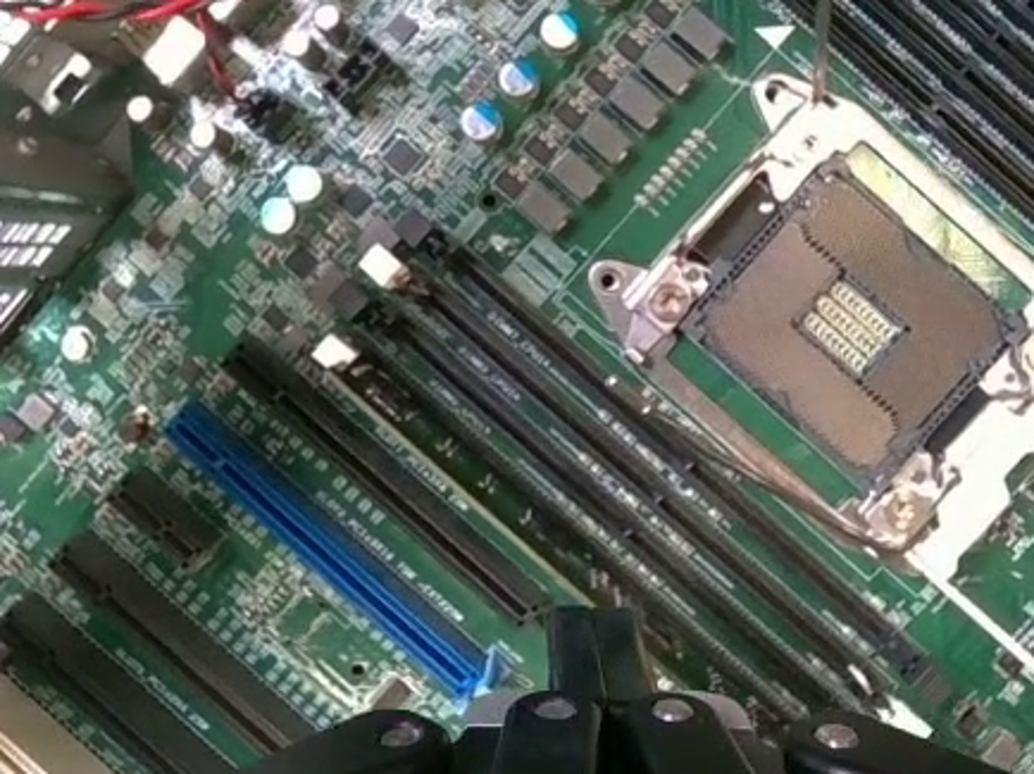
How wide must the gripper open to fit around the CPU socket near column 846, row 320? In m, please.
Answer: 0.060
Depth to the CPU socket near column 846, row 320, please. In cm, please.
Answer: 21.2
